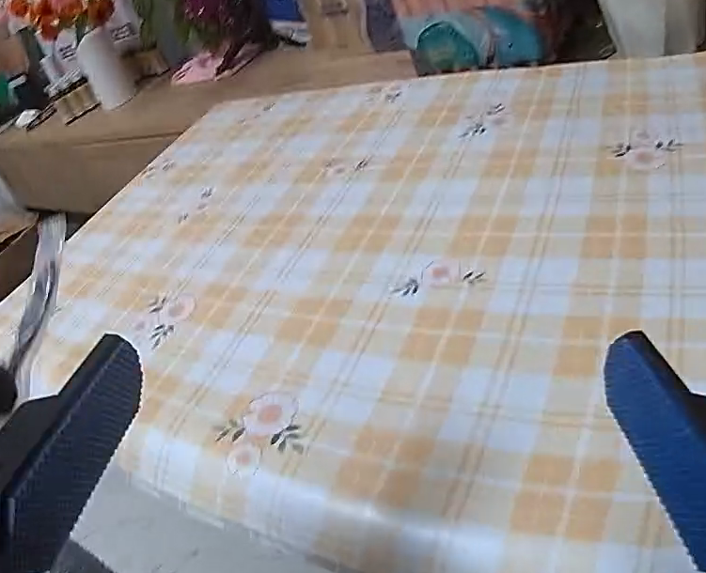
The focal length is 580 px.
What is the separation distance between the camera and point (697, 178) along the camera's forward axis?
0.41m

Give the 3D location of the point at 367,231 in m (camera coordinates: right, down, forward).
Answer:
(0.012, -0.048, 0.507)

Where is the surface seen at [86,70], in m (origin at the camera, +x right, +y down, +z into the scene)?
(-0.652, -0.495, 1.225)

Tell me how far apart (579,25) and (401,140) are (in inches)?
15.03

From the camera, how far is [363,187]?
0.56 meters

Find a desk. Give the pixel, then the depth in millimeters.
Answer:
(561, 254), 406 millimeters

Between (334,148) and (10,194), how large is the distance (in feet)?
4.97

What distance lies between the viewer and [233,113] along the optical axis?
851 millimetres

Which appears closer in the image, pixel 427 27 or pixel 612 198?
pixel 612 198

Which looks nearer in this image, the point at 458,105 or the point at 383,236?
the point at 383,236

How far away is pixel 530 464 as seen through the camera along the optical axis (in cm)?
29.7

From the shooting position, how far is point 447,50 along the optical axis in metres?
0.71

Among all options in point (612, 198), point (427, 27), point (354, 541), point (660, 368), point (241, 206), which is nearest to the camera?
point (660, 368)

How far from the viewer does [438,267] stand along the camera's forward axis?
17.48 inches

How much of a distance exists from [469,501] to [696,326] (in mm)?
174

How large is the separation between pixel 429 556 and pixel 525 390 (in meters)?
0.12

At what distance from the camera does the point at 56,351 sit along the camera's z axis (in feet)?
1.70

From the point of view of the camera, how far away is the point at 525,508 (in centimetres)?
27.9
